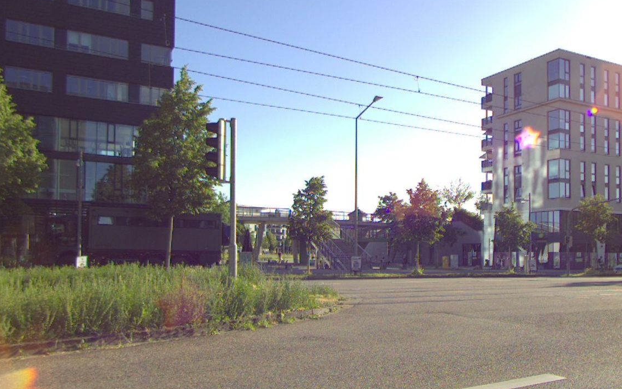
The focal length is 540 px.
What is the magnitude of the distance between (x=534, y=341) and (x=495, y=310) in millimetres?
3618

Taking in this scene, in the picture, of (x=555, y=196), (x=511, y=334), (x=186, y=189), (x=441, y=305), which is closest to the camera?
(x=511, y=334)

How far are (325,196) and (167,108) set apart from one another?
1056cm

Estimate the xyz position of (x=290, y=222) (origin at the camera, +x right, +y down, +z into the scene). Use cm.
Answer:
(-128, 175, 3451)

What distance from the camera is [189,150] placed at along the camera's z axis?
31.4m

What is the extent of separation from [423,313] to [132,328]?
18.7ft

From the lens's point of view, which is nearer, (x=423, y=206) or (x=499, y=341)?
(x=499, y=341)

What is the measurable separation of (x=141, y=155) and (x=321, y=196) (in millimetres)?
10728

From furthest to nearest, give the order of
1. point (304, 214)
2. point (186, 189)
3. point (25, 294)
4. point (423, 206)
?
point (423, 206), point (304, 214), point (186, 189), point (25, 294)

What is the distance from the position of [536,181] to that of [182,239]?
161 feet

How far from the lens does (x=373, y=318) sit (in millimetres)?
10005

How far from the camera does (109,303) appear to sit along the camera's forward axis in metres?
8.02

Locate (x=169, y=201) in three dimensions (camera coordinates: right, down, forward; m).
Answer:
(-7.36, 0.36, 28.59)

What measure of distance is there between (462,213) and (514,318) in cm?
7060

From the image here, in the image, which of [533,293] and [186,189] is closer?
[533,293]

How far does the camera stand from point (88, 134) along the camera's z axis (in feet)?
166

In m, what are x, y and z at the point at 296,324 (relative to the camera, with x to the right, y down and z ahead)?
(-0.24, 2.16, 9.24)

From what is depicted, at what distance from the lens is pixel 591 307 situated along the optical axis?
12250mm

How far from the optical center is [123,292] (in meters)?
8.35

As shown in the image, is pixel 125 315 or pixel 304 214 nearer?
pixel 125 315

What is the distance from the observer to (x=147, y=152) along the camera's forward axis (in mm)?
28238

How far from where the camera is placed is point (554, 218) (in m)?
64.2

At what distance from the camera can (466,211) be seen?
7812 cm
